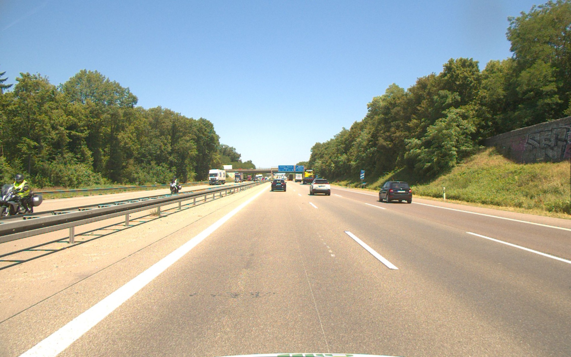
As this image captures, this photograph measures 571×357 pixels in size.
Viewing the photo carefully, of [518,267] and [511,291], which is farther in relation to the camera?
[518,267]

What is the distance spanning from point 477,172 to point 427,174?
11.0 meters

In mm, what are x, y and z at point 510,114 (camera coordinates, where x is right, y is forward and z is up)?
(24139, 52511, 6315)

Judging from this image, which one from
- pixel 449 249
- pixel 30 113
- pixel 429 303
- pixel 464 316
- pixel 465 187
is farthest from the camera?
pixel 30 113

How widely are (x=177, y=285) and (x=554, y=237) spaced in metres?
10.9

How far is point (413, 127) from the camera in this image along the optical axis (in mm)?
62808

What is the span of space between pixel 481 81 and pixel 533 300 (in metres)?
53.6

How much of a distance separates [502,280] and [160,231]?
30.8ft

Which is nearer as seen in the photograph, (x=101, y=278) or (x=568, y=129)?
(x=101, y=278)

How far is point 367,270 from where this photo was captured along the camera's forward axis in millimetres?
8135

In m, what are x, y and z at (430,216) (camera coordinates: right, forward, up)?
(5.85, 20.02, -1.64)

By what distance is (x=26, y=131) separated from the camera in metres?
79.5

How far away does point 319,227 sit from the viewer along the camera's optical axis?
1515 centimetres

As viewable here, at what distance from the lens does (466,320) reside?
527cm

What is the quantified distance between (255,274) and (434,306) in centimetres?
304

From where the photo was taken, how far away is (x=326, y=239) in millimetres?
12377

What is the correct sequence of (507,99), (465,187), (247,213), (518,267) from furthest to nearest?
(507,99) > (465,187) > (247,213) > (518,267)

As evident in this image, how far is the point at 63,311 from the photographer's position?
5512mm

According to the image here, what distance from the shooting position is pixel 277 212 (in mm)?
21817

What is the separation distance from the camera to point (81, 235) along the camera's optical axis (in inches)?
493

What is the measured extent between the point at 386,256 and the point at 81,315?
6073 mm

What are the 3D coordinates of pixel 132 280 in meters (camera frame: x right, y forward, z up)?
(-2.32, 7.08, -1.48)
